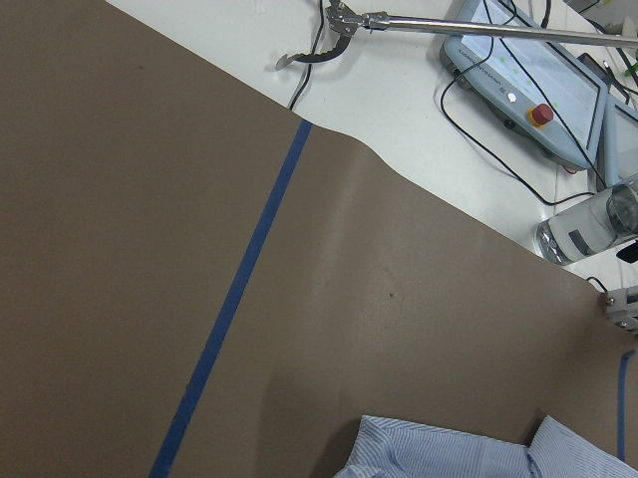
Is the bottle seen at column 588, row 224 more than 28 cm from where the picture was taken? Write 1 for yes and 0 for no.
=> 1
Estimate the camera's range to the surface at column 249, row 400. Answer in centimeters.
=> 30.5 cm
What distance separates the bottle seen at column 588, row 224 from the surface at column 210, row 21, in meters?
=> 0.515 m
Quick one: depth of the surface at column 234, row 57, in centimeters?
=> 52.5 cm
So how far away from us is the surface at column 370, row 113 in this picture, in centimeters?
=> 58.6 cm
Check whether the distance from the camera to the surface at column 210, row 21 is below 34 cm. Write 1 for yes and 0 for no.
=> 0
